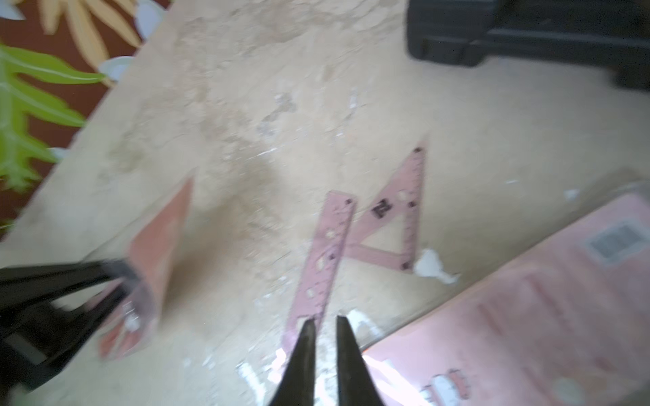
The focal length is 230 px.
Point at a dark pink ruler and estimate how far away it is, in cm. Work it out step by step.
Position in the image: (310, 300)
Edge pixels: (303, 270), (333, 280)
Size in the image = √((333 - 303)² + (280 - 270)²) = 32 px
Actual size ≈ 2.9 cm
Depth = focal length × actual size / size in the image = 230 × 2.9 / 32 = 20.8 cm
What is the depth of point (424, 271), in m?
0.180
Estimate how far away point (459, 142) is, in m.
0.201
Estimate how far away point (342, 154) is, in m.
0.231
